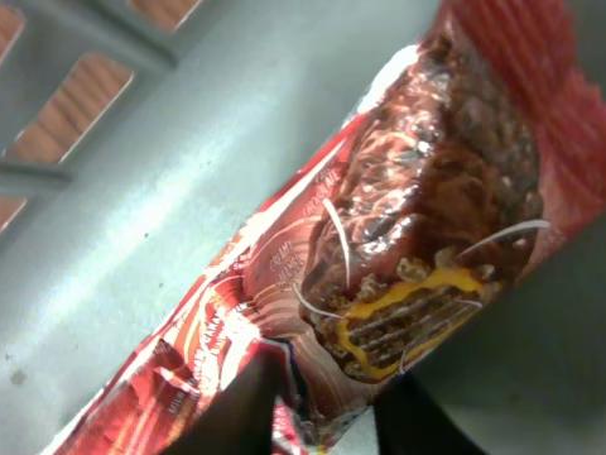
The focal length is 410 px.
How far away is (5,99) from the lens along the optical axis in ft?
0.230

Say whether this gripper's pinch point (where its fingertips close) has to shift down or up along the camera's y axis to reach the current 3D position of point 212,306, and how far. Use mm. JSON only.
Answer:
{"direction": "up", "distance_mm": 18}

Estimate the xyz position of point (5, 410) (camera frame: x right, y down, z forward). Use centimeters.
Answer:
(-8.9, 5.5, 12.7)

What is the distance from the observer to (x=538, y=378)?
90 mm

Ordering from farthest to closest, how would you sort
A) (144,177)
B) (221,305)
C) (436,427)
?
(144,177), (221,305), (436,427)

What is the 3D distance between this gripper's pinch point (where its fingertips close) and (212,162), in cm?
5.7

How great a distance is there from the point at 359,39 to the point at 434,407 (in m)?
0.077

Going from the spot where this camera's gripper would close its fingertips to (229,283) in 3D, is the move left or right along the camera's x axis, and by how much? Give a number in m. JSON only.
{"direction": "left", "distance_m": 0.019}

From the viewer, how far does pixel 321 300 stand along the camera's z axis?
0.071 meters

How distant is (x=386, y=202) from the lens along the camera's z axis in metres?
0.067

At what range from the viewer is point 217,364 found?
8.3 cm

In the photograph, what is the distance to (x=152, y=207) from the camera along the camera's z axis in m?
0.106

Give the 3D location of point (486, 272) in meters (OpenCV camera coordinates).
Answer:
(0.031, 0.008, 0.068)

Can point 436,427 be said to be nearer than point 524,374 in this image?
Yes

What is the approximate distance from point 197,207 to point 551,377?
0.093 metres

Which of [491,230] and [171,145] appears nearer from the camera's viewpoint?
[491,230]

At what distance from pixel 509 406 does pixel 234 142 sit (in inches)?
3.53

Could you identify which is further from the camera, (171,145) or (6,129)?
(171,145)

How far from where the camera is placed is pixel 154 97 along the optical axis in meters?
0.097

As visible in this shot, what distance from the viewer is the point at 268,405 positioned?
0.075 meters

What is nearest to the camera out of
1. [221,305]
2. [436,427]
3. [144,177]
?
[436,427]

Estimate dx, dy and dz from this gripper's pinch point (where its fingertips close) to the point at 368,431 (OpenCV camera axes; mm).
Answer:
(12, 16, 3)

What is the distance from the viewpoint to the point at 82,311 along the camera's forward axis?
116 mm

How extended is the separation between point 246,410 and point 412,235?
0.039m

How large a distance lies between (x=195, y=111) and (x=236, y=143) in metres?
0.012

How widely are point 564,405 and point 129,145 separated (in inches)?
4.69

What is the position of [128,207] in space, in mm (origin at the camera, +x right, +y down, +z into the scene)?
(-45, -5, 107)
